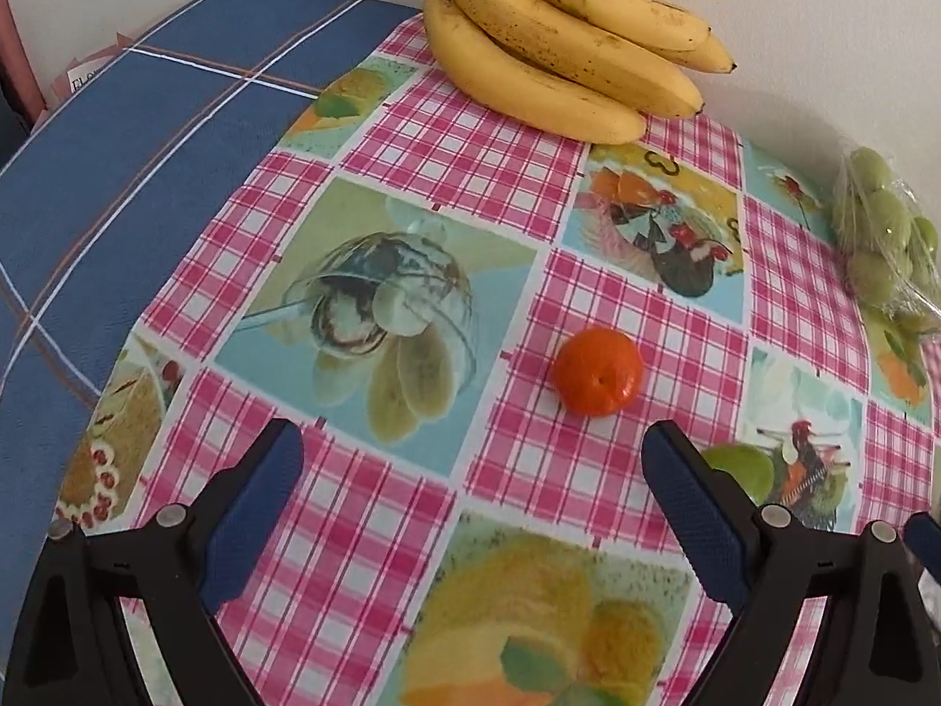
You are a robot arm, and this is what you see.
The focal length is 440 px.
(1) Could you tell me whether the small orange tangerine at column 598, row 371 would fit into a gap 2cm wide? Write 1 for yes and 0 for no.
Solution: 0
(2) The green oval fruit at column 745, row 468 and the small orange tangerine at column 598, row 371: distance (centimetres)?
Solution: 7.9cm
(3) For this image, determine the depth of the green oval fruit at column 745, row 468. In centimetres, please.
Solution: 14.8cm
